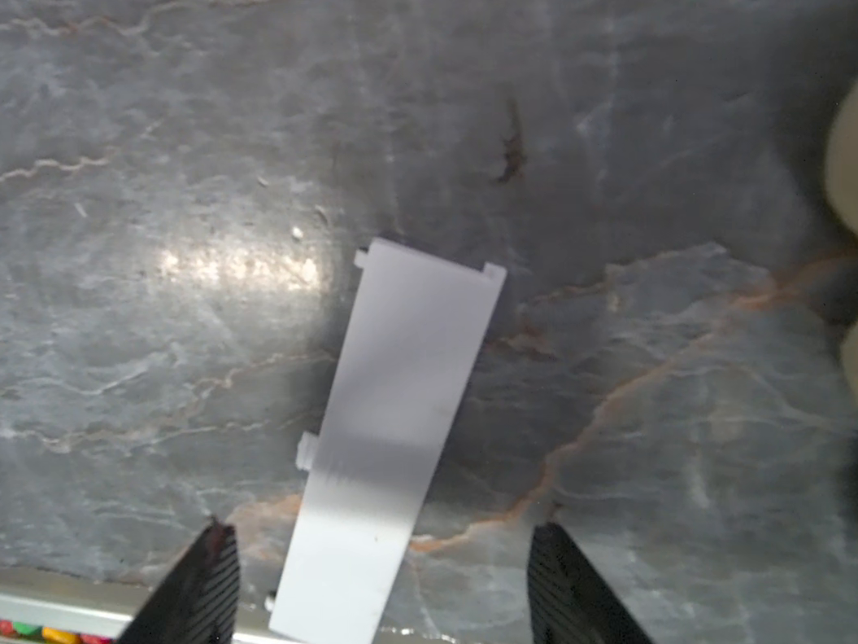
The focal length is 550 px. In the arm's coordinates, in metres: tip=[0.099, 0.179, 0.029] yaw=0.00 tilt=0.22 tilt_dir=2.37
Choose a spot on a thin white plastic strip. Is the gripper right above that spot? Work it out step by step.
Thin white plastic strip: at (425, 300)
Spot straight below the gripper: (396, 484)
Error right in the picture ≈ 0.005 m
Error up in the picture ≈ 0.038 m
Picture right, in the arm's axes = (cos(yaw), sin(yaw)) = (cos(0.00), sin(0.00)) = (1.000, 0.000)
Picture up, in the arm's axes = (-sin(yaw), cos(yaw)) = (0.000, 1.000)
Move = error right × picture right + error up × picture up = 0.005 × (1.000, 0.000) + 0.038 × (0.000, 1.000) = (0.005, 0.038) m
Goal = tip + move = (0.099, 0.179) + (0.005, 0.038) = (0.104, 0.217) m
Length of the move = √(0.005² + 0.038²) = 0.038 m
Lined up (within 0.02 m)? 0.038 ≥ 0.02, so no
